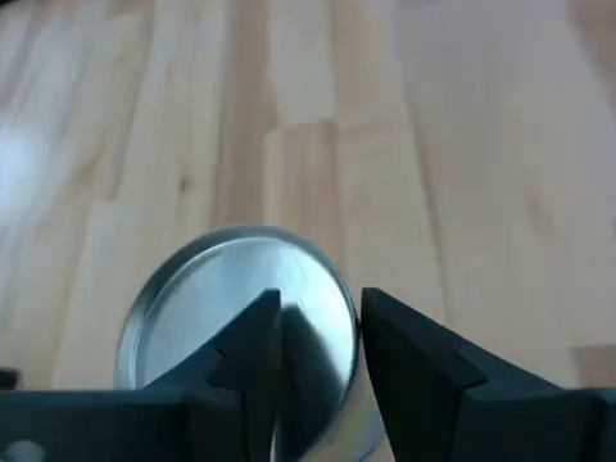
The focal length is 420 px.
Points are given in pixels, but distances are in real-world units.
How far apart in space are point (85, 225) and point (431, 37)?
25.9 cm

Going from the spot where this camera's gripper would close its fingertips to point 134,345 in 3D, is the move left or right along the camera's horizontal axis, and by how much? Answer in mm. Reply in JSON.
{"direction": "left", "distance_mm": 53}

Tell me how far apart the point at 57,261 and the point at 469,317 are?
0.26 meters

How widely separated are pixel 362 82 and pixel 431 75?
0.04 m

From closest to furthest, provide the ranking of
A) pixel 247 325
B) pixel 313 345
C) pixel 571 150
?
pixel 247 325 < pixel 313 345 < pixel 571 150

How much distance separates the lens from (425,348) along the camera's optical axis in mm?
73

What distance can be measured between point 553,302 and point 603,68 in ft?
0.42

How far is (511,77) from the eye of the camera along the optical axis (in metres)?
0.23

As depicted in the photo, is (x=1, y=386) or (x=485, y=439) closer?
(x=485, y=439)

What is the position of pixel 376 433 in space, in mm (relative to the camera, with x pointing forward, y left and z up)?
(176, -29, -85)

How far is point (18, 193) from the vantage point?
31.4 cm

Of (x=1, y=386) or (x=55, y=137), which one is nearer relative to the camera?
(x=1, y=386)

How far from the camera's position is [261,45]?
30.7 centimetres

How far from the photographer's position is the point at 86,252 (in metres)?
0.27

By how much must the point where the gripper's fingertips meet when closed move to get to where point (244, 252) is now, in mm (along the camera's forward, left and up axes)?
(8, 21, 14)

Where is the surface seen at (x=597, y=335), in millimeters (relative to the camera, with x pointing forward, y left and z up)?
(171, -114, -42)

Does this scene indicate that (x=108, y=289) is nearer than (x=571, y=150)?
No

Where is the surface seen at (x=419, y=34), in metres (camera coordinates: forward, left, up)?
(0.267, -0.069, 0.124)

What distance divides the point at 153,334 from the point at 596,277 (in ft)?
0.58

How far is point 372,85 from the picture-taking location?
0.852 feet

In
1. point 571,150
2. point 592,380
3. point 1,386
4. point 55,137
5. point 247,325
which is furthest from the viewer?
point 55,137

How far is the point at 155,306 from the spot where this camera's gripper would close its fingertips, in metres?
0.05

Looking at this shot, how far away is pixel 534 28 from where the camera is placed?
24.5cm

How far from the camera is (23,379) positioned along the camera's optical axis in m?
0.24

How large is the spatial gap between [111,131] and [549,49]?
29.7 centimetres

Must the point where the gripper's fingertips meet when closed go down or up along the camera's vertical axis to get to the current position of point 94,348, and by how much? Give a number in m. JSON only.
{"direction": "down", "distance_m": 0.048}

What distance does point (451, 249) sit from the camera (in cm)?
20.2
